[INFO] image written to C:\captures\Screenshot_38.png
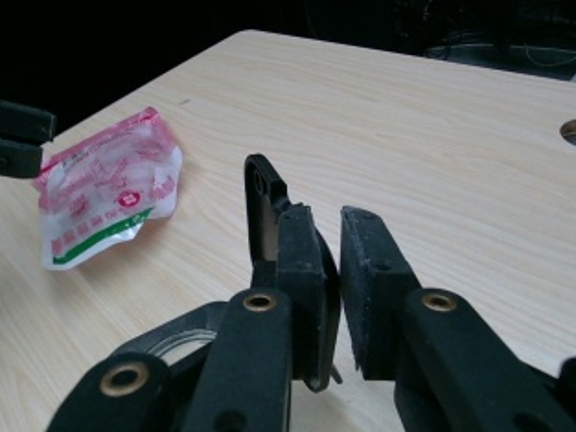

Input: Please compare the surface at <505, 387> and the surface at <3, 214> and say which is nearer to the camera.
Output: the surface at <505, 387>
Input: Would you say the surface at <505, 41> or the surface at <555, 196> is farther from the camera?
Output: the surface at <505, 41>
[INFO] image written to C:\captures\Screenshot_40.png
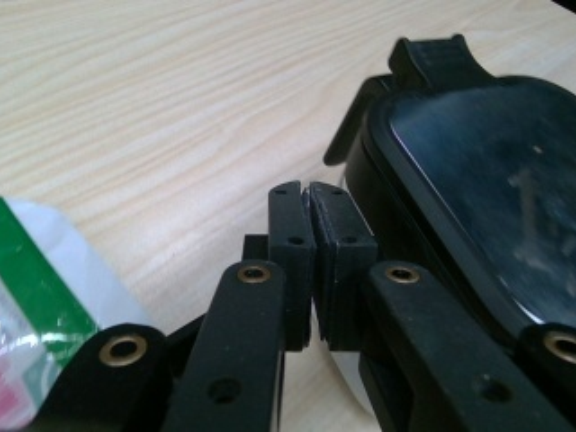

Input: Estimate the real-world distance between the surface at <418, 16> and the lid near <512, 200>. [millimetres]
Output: 278 millimetres
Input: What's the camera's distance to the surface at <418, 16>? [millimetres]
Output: 316 millimetres
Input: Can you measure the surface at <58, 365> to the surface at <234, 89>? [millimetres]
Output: 174 millimetres
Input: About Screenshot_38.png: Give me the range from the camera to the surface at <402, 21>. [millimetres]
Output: 1696 millimetres
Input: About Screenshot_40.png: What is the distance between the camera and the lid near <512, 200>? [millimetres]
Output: 91 millimetres
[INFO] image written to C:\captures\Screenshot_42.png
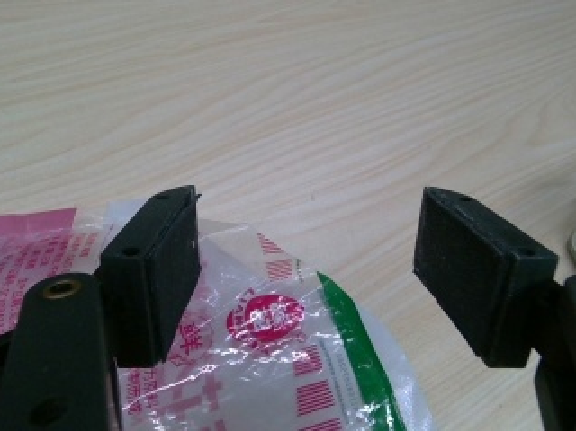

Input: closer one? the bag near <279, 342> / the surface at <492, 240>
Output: the surface at <492, 240>
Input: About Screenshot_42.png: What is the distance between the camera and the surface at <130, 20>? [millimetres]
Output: 284 millimetres
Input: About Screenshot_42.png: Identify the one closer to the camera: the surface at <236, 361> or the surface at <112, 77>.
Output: the surface at <236, 361>
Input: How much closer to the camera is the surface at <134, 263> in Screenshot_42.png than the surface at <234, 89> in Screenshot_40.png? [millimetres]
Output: 154 millimetres
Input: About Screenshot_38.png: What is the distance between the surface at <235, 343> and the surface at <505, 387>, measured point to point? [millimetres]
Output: 38 millimetres
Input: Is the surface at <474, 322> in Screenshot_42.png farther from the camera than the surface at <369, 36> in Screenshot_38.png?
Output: no
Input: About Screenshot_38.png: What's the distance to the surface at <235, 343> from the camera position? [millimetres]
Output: 61 millimetres
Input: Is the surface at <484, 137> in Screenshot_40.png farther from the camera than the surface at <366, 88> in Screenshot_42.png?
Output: no
